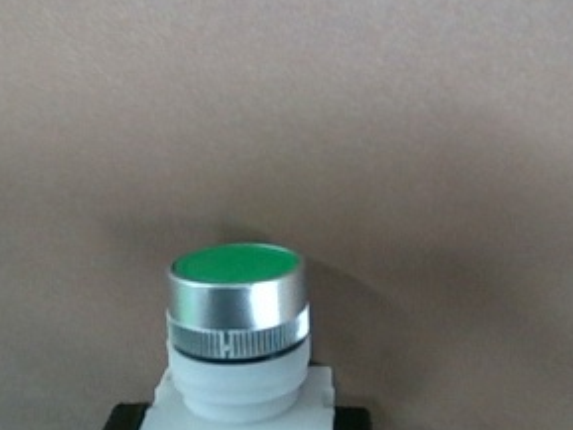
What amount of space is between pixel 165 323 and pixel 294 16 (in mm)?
70

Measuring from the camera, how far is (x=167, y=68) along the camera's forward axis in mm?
151

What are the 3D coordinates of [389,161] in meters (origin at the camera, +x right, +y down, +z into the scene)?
(0.021, -0.011, 0.154)

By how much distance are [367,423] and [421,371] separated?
18 millimetres

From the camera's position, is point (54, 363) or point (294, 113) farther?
point (54, 363)

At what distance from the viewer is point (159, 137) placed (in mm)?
156

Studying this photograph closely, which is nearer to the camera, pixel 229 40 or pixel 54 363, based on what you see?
pixel 229 40

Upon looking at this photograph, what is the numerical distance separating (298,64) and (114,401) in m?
0.085

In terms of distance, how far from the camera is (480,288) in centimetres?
15.9

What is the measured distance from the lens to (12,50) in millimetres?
152

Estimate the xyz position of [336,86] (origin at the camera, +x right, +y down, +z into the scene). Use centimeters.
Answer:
(1.0, -2.5, 15.0)

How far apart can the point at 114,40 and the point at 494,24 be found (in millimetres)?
74

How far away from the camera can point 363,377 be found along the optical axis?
0.547ft

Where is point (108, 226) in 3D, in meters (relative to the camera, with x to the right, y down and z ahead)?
(-0.038, 0.002, 0.163)

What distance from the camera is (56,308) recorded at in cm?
16.9

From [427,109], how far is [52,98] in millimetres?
75

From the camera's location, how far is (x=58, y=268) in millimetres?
166

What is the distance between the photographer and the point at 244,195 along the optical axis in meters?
0.158

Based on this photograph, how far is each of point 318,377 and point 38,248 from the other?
0.065 meters

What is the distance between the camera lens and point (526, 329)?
0.161 meters
